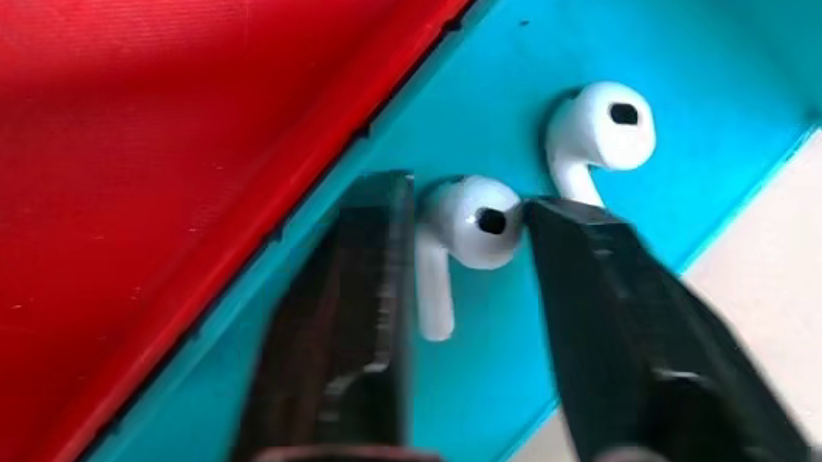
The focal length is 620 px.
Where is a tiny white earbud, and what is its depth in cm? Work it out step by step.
Pixel: (602, 127)
Edges: (555, 182), (640, 95)
Size in the image = sqrt((640 - 555)^2 + (182 - 95)^2) = 122 px
True size: about 2.0 cm
Distance from the camera = focal length * true size / size in the image = 620 * 2.0 / 122 = 10.2 cm
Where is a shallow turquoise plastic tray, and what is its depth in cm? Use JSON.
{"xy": [734, 22], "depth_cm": 11.1}
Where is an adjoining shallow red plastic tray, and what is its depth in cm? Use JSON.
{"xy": [157, 79], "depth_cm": 9.3}
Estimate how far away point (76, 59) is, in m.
0.090
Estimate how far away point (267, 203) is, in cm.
7.5
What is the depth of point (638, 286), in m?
0.071
